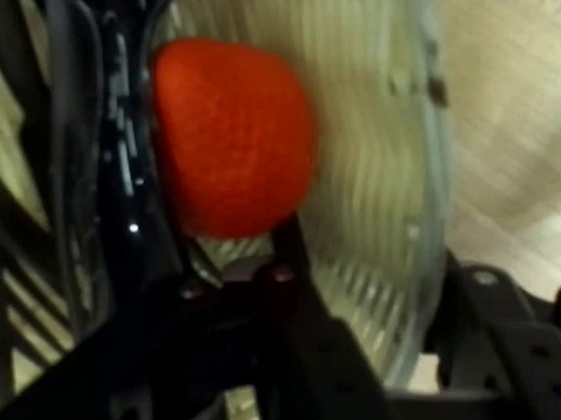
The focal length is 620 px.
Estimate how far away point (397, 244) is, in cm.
14.5
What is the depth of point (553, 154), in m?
0.16
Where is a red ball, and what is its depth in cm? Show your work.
Position in the image: (235, 137)
Edges: (227, 43), (248, 237)
Span in the image = √((248 - 227)² + (237 - 43)²) = 195 px
Actual span ≈ 4.6 cm
Distance = focal length × actual span / span in the image = 620 × 4.6 / 195 = 14.6 cm
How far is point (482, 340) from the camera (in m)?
0.10
